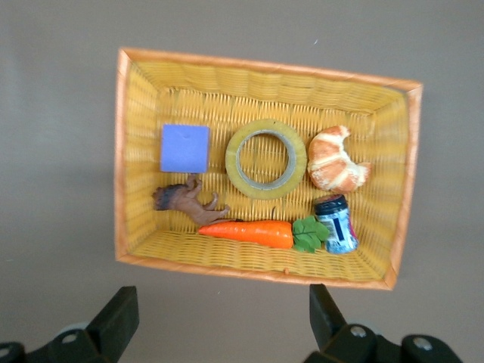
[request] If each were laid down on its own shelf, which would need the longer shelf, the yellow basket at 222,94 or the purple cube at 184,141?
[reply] The yellow basket
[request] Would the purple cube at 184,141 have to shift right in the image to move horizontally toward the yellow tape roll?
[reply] Yes
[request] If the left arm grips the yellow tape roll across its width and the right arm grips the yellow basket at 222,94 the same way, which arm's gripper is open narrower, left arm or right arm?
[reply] Left arm
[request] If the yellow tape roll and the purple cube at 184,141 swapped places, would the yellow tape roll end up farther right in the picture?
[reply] No
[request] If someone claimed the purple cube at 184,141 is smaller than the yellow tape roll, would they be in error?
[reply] No
